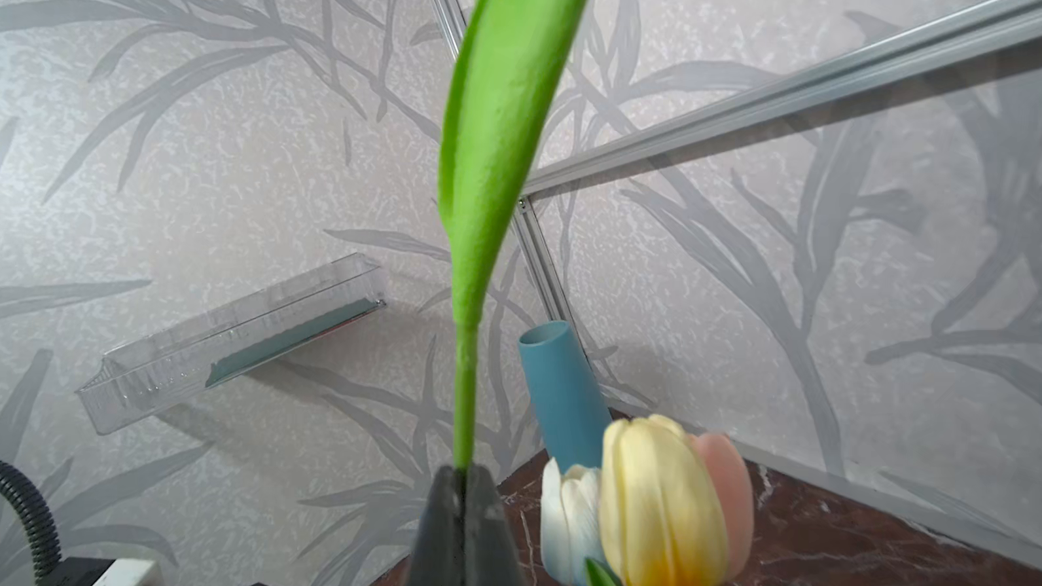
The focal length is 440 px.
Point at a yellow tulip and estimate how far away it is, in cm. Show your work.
Position in the image: (663, 526)
Edge pixels: (599, 520), (718, 500)
Size in the image = sqrt((718 - 599)^2 + (520 - 500)^2) = 121 px
Real size ≈ 3.2 cm
Distance = focal length * real size / size in the image = 440 * 3.2 / 121 = 11.6 cm
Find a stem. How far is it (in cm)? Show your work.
Position in the image: (467, 332)
Edge pixels: (462, 470), (467, 325)
Size in the image = sqrt((467 - 462)^2 + (470 - 325)^2) = 145 px
Real size ≈ 2.9 cm
Distance = focal length * real size / size in the image = 440 * 2.9 / 145 = 8.8 cm
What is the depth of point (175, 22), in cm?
63.1
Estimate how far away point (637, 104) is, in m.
0.547
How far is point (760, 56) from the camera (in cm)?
41.8
